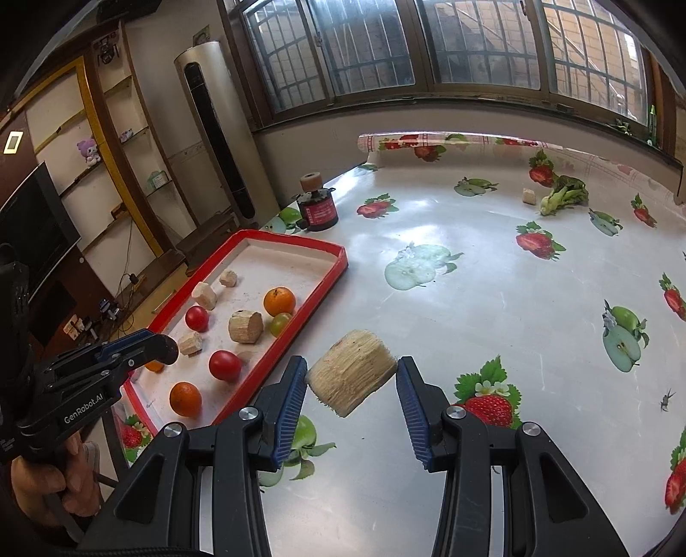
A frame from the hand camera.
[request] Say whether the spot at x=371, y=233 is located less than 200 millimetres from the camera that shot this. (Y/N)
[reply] N
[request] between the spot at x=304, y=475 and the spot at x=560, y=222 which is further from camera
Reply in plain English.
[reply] Checking the spot at x=304, y=475 against the spot at x=560, y=222, the farther from the camera turns out to be the spot at x=560, y=222.
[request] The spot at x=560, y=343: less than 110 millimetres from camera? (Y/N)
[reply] N
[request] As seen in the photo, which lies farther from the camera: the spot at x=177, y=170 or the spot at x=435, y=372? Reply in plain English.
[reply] Between the spot at x=177, y=170 and the spot at x=435, y=372, the greater distance from the camera belongs to the spot at x=177, y=170.
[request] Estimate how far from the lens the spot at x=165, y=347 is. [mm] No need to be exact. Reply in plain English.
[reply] From the lens, the spot at x=165, y=347 is about 175 millimetres away.
